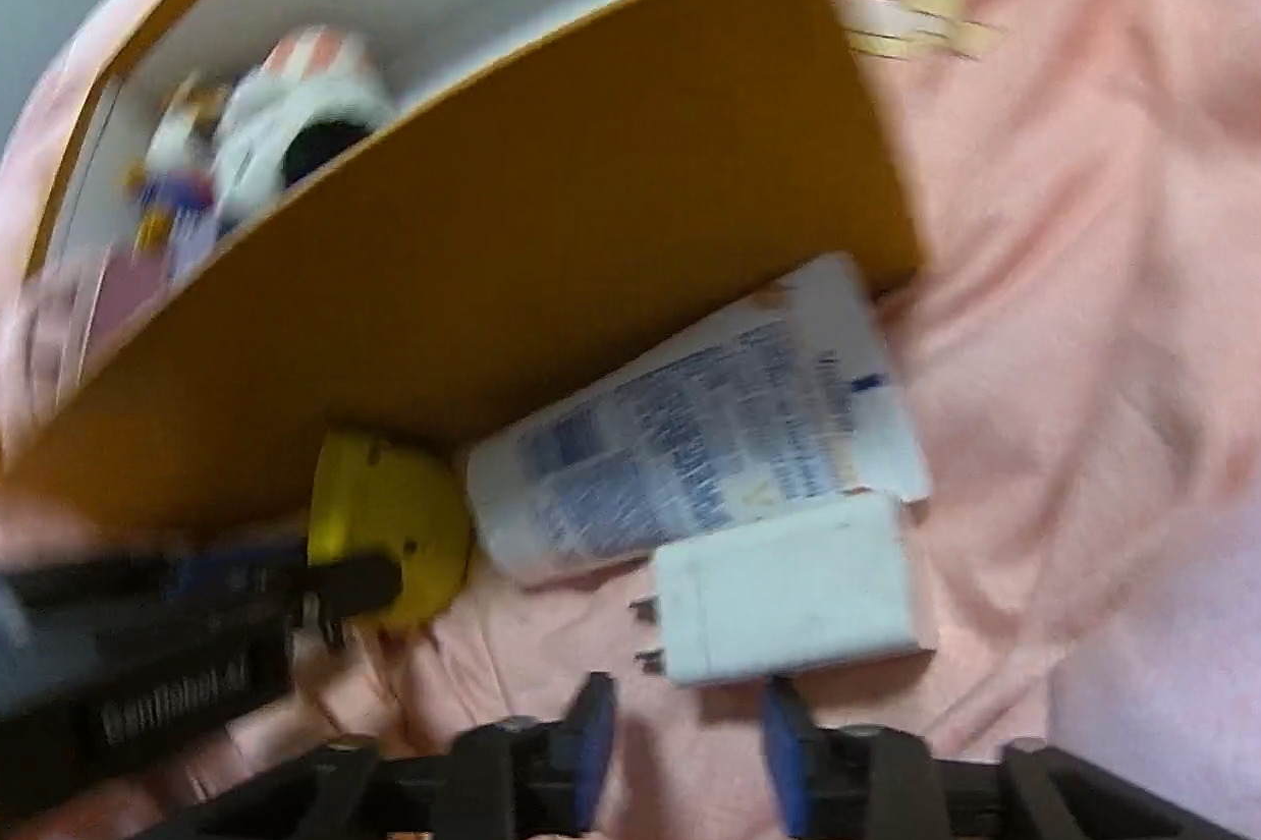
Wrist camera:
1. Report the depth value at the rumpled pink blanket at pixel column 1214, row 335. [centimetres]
11 centimetres.
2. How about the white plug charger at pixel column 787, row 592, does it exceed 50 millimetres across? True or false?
False.
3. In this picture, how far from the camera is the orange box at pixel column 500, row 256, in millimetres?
146 millimetres.
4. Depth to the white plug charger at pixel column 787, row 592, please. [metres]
0.15 metres.
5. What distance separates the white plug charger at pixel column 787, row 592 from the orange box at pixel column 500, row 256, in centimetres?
9 centimetres.
